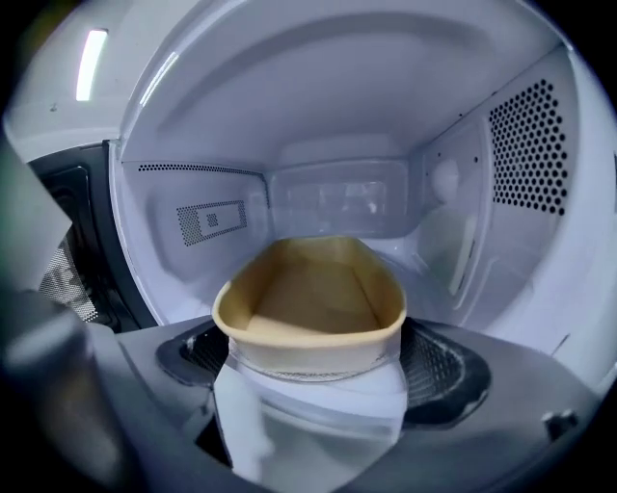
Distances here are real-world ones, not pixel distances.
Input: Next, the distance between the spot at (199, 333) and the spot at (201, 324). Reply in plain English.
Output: The distance is about 0.8 cm.
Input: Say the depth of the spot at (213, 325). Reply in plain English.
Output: 5.9 cm or so.
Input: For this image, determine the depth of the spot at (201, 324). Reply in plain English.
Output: It's roughly 5.8 cm from the lens.
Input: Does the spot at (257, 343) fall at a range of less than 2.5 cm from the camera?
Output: Nope
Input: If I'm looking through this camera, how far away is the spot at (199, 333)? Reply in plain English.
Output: 5.1 cm.
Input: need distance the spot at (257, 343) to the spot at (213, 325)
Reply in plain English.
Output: roughly 2.6 cm
